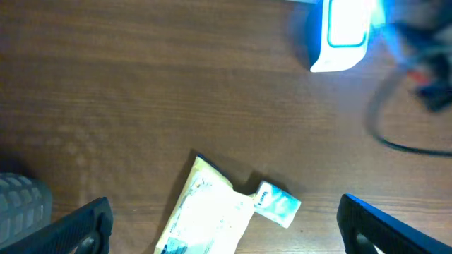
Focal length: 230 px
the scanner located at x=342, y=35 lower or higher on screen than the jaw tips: higher
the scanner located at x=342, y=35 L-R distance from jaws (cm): right 19.6
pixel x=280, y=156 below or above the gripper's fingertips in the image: above
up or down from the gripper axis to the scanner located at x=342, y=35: up
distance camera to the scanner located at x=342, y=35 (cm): 38.8
